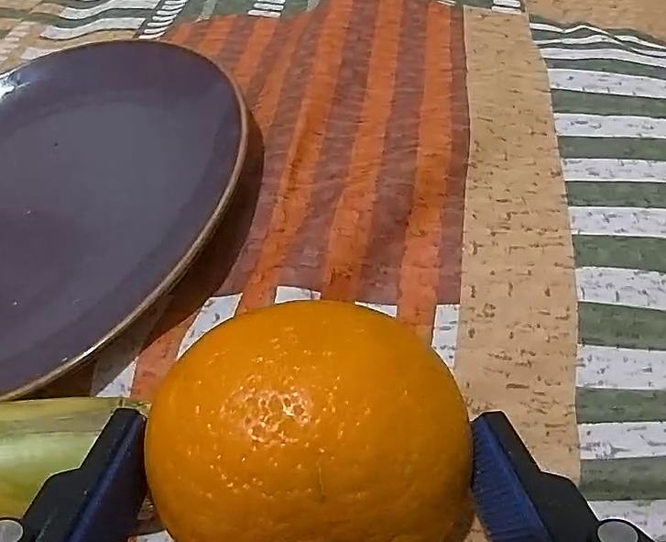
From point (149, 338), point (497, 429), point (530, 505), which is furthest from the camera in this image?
point (149, 338)

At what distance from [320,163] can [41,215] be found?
0.109 metres

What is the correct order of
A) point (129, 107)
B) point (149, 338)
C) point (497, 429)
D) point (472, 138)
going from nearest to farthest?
point (497, 429)
point (149, 338)
point (472, 138)
point (129, 107)

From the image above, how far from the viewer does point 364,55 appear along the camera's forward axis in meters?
0.235

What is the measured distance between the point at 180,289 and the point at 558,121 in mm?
146

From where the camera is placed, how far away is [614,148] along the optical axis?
18.3 cm

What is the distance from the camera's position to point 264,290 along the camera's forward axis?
0.160 meters

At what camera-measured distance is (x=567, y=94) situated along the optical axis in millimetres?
202

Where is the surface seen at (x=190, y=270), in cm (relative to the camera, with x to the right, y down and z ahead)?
(-4.4, 0.0, 17.1)

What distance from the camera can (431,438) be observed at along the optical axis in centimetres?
9.5

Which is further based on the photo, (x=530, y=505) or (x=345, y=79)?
(x=345, y=79)

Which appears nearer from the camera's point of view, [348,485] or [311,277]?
[348,485]

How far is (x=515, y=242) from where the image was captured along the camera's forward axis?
165mm

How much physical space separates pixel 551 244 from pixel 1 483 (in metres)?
0.162

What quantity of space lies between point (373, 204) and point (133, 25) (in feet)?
0.728

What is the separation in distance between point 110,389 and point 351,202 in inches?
3.57

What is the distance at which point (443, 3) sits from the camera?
0.852 feet

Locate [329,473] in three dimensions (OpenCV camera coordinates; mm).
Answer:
(0, 33, 88)

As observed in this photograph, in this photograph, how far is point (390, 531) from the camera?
0.092 metres

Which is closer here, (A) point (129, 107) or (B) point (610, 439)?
(B) point (610, 439)

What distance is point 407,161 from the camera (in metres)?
0.182

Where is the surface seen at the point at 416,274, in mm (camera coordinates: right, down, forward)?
(24, 1, 165)

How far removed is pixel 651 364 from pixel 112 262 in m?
0.167
